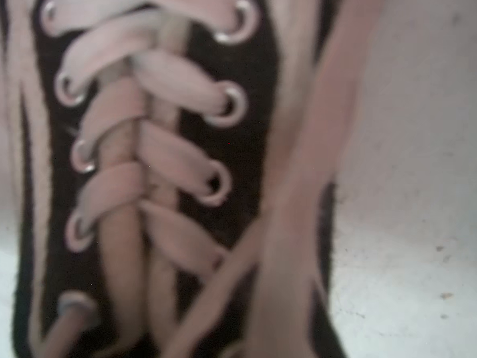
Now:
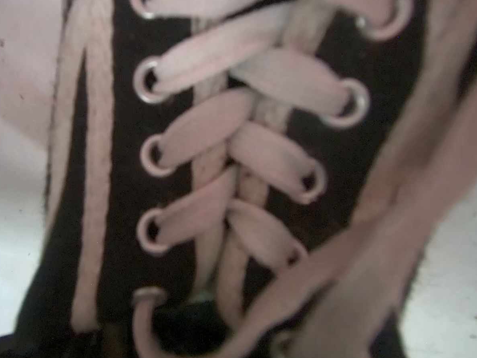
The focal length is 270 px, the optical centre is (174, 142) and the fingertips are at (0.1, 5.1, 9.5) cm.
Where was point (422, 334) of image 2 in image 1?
[393, 318]
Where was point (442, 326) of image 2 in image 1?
[411, 307]
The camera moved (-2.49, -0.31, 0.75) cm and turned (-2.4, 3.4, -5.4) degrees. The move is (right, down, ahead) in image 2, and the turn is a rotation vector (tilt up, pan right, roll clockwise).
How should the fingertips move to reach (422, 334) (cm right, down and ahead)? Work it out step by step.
Match in image 1: (393, 318)
Lens distortion: small
With the camera's turn undone = (393, 318) rotated by (2.4, -3.4, 5.4) degrees = (347, 313)
Disparity in x = 347 - 422 = -75 px
Pixels from centre = 347 - 174 = 173 px
Depth = (focal length · move right - pixels from centre · move ahead) / disparity = (270 · (-2.49) - 173 · 0.75) / (-75) = (-672.3 - 129.75) / (-75) = -802.05 / (-75) = 10.7 cm
Right of the camera ≈ 9.9 cm
Down from the camera ≈ 7.1 cm
Offset = (right, down, depth) - fingertips = (9.9, 7.1, 10.7) - (0.1, 5.1, 9.5) = (9.8, 2.0, 1.2) cm
Is that point where the fingertips would close? no
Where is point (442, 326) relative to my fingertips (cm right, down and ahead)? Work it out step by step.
Match in image 1: (411, 307)
Lens distortion: small
With the camera's turn undone = (411, 307) rotated by (2.4, -3.4, 5.4) degrees = (364, 304)
Disparity in x = 364 - 442 = -78 px
Pixels from centre = 364 - 174 = 190 px
Depth = (focal length · move right - pixels from centre · move ahead) / disparity = (270 · (-2.49) - 190 · 0.75) / (-78) = (-672.3 - 142.5) / (-78) = -814.8 / (-78) = 10.4 cm
Right of the camera ≈ 10.4 cm
Down from the camera ≈ 6.6 cm
Offset = (right, down, depth) - fingertips = (10.4, 6.6, 10.4) - (0.1, 5.1, 9.5) = (10.3, 1.5, 0.9) cm
Is that point where the fingertips would close? no
